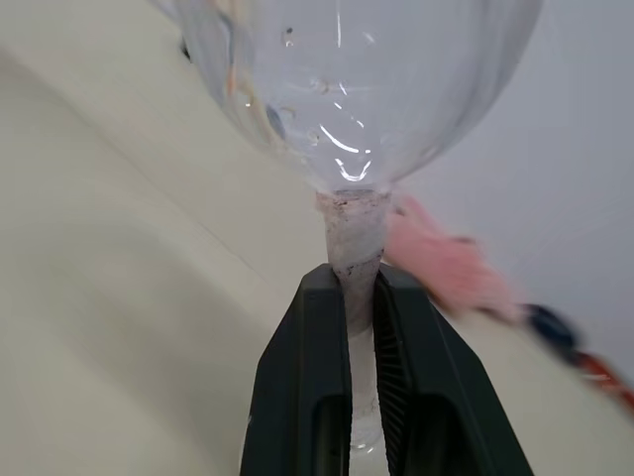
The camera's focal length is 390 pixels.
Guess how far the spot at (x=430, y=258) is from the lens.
14.0 inches from the camera.
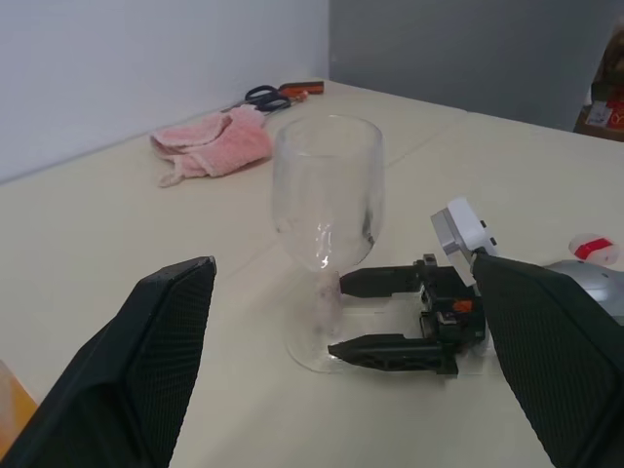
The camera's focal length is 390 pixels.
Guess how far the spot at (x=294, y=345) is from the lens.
11.4 inches from the camera.
